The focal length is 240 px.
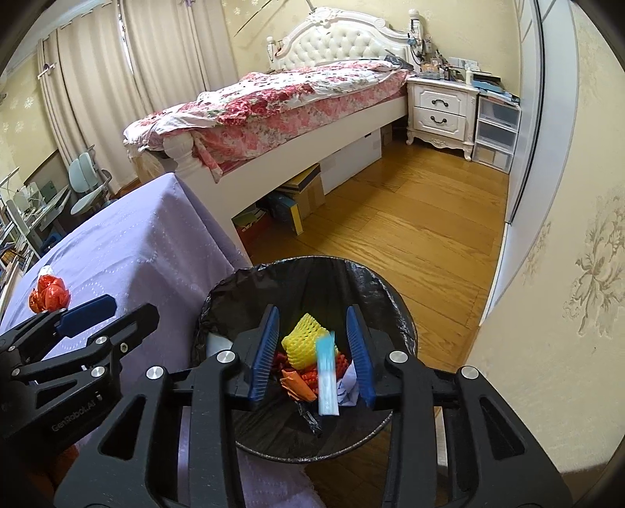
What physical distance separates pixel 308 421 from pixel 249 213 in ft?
3.179

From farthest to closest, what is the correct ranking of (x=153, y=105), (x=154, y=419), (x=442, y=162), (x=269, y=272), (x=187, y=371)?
(x=153, y=105) > (x=442, y=162) > (x=269, y=272) > (x=187, y=371) > (x=154, y=419)

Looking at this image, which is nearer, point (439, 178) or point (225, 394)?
point (225, 394)

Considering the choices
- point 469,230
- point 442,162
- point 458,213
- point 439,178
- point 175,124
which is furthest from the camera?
point 442,162

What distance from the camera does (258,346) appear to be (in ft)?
0.275

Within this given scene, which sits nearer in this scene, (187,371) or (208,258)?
(187,371)

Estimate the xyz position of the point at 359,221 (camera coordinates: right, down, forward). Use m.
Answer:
(0.217, -0.144, 1.113)

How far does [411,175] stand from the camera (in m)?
1.348

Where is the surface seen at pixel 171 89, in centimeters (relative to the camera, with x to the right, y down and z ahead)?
(-171.5, -196.6, 203.6)

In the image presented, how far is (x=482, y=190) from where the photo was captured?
115.9cm

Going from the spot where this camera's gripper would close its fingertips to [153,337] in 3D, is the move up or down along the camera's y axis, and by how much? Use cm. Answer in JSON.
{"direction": "down", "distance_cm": 4.8}

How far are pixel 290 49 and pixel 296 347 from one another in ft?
9.942

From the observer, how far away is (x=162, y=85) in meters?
1.912

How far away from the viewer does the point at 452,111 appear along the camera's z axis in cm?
126.1

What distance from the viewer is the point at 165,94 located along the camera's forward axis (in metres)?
2.012

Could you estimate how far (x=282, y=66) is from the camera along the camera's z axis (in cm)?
225.8

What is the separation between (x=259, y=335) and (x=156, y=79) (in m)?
3.245

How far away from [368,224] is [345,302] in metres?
0.822

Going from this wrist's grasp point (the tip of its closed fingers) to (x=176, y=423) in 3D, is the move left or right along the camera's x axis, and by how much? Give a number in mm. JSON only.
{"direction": "left", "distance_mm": 47}

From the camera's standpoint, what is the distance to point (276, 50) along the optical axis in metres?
2.164

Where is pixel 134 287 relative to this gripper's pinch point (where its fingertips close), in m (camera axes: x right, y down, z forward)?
(-0.176, -0.002, 0.058)

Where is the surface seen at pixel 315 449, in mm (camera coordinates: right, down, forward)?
(1, 202, 186)

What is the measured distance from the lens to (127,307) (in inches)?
6.55

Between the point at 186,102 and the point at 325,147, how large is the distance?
8.015 feet

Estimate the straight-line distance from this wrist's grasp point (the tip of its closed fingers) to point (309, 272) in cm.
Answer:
21.8

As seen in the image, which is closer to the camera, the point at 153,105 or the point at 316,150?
the point at 316,150

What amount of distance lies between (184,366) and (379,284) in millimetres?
264
